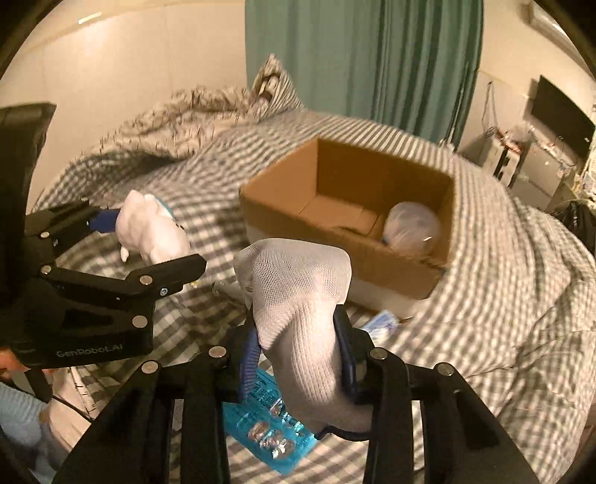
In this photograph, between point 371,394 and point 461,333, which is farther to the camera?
point 461,333

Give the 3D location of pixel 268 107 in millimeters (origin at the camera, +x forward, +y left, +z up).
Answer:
(560, 85, 404)

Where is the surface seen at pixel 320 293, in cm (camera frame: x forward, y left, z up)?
(10.5, -1.1, -2.0)

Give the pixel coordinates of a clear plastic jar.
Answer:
(412,225)

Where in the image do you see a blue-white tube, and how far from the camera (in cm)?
[382, 322], 19.3 cm

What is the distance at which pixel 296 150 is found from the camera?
29.2cm

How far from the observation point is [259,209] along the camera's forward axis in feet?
0.73

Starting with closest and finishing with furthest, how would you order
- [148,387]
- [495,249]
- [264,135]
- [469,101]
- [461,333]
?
1. [148,387]
2. [461,333]
3. [495,249]
4. [264,135]
5. [469,101]

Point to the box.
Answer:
(298, 209)

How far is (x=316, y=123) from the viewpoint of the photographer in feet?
2.02

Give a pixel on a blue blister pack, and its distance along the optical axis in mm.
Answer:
[272,432], 142 mm

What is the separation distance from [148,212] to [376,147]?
1.739ft

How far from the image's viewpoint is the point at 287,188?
12.13 inches

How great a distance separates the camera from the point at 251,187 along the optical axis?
9.54 inches

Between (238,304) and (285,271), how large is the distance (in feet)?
0.53

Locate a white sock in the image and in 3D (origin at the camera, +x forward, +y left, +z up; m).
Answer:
(298,298), at (0.101, 0.000, -0.022)

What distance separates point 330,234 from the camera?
19.1 cm

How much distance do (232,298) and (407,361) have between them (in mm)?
205

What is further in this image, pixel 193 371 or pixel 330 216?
pixel 330 216

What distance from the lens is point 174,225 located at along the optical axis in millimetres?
129

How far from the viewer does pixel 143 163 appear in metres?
0.47

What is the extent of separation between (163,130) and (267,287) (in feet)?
2.10
